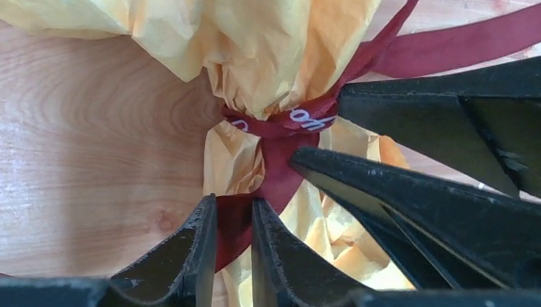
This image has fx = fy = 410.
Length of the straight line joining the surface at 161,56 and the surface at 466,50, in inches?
About 8.2 in.
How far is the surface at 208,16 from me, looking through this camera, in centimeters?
About 12.5 cm.
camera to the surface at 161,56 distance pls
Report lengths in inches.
About 5.0 in.
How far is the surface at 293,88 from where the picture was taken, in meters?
About 0.135 m.
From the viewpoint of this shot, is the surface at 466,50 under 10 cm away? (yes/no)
No.
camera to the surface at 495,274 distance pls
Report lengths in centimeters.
About 8.2 cm.
